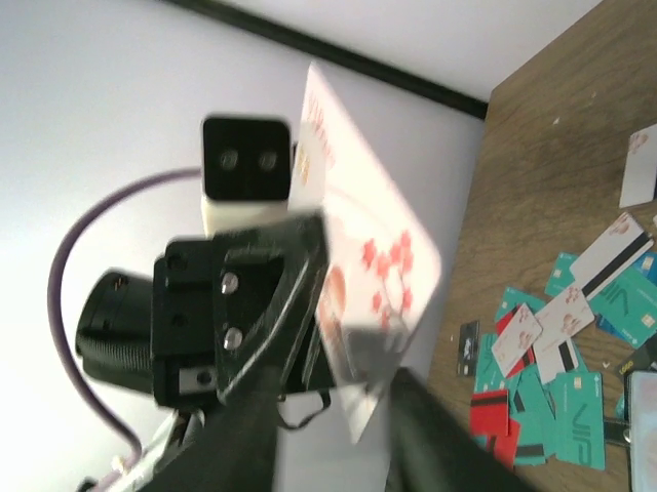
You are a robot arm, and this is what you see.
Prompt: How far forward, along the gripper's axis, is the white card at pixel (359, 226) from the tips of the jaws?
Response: 0.7 centimeters.

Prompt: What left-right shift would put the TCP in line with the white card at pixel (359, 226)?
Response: Right 0.5 centimeters.

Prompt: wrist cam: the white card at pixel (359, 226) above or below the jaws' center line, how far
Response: Up 3.9 centimeters.

